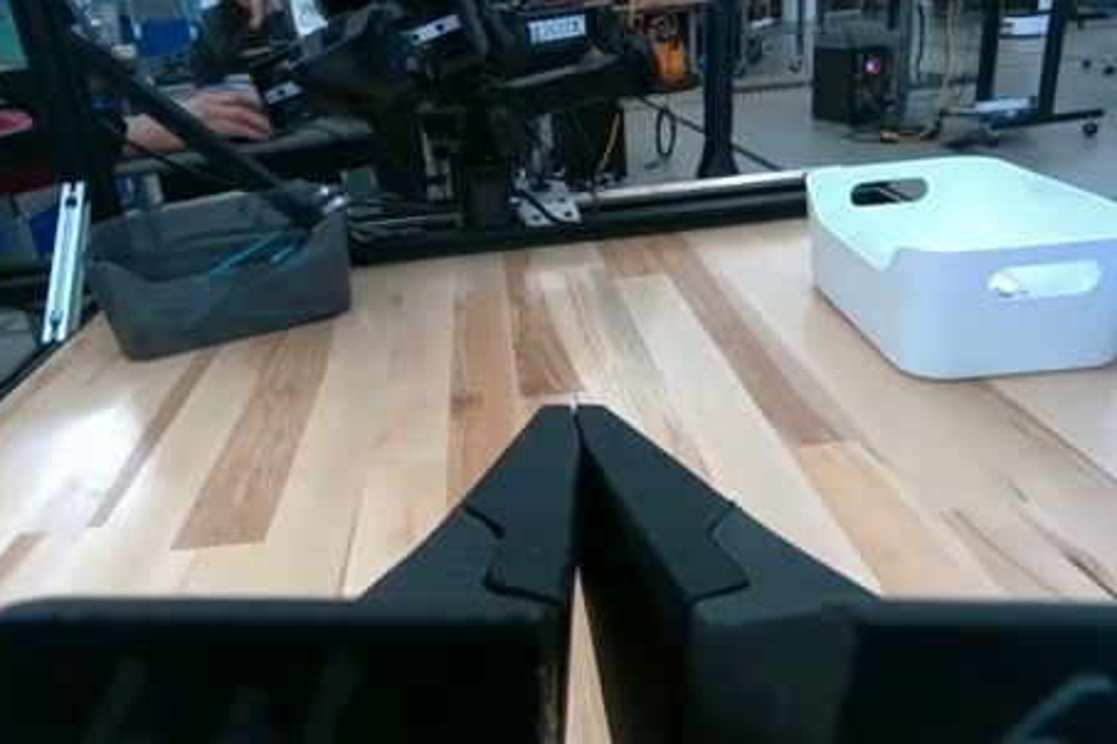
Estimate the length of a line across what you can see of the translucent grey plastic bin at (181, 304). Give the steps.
Actual size ≈ 18.5 cm
Edges: (96, 296), (346, 240)
Size in pixels = √((346 - 96)² + (296 - 240)²) = 256 px
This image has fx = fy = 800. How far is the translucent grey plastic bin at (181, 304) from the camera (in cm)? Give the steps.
Distance from the camera = focal length × actual size / size in pixels = 800 × 18.5 / 256 = 57.8 cm
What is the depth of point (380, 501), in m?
0.399
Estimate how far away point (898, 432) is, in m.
0.412
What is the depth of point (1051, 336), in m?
0.438
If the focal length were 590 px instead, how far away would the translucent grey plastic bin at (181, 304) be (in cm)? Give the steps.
Distance from the camera = focal length × actual size / size in pixels = 590 × 18.5 / 256 = 42.6 cm
